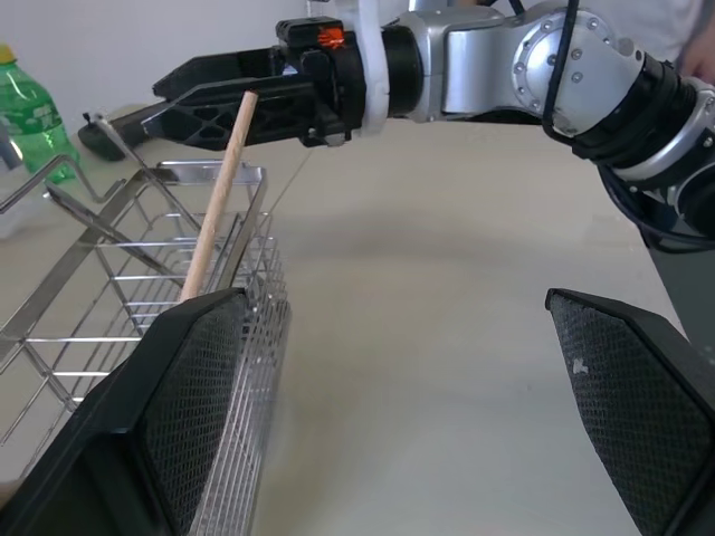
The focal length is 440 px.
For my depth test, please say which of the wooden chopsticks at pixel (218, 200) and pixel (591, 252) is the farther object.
Pixel (591, 252).
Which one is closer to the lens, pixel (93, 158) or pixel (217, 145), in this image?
Pixel (217, 145).
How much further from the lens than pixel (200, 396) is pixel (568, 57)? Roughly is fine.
141 mm.
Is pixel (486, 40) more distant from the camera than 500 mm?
No.
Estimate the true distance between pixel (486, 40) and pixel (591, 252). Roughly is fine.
269 mm.
